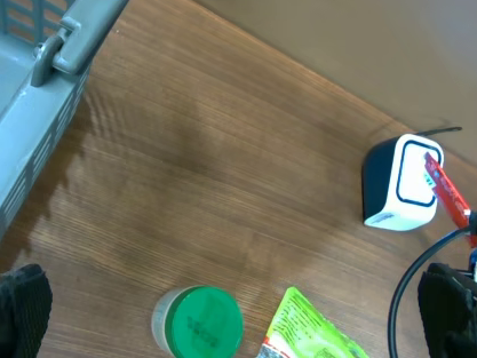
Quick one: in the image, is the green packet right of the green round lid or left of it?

Right

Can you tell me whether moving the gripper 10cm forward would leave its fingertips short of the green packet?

Yes

